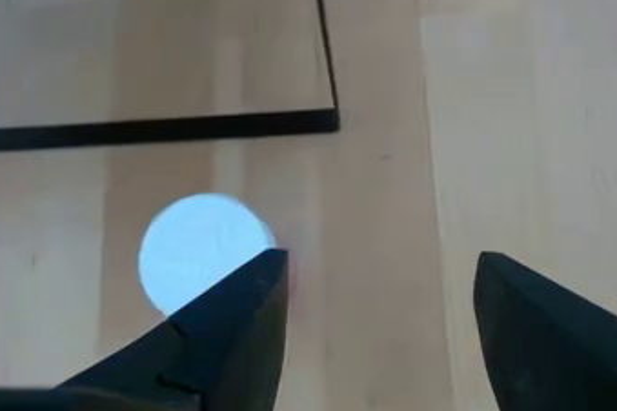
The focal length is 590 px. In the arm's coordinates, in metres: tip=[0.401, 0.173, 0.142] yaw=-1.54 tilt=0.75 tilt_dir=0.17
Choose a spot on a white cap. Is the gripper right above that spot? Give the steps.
White cap: at (204, 248)
Going straight down, the gripper lands at: (402, 350)
Offset right in the picture ~ -0.052 m
Offset up in the picture ~ 0.021 m
Picture right, in the arm's axes = (cos(yaw), sin(yaw)) = (cos(-1.54), sin(-1.54)) = (0.031, -1.000)
Picture up, in the arm's axes = (-sin(yaw), cos(yaw)) = (1.000, 0.031)
Move = offset right * picture right + offset up * picture up = -0.052 * (0.031, -1.000) + 0.021 * (1.000, 0.031) = (0.019, 0.053) m
Goal = tip + move = (0.401, 0.173) + (0.019, 0.053) = (0.420, 0.226) m
Distance to move = sqrt(0.019**2 + 0.053**2) = 0.056 m
Lined up (within 0.02 m)? 0.056 >= 0.02, so no
